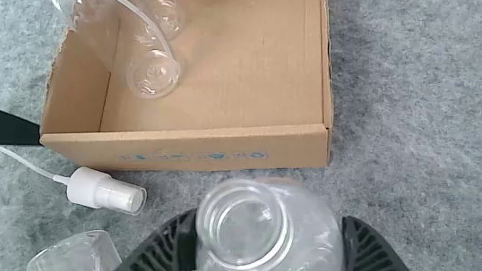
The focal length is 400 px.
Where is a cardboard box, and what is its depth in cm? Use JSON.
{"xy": [248, 105], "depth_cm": 34.4}
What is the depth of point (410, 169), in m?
0.306
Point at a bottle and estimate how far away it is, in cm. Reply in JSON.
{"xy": [271, 257], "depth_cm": 12.6}
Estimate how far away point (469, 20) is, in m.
0.350
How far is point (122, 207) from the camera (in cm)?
29.3
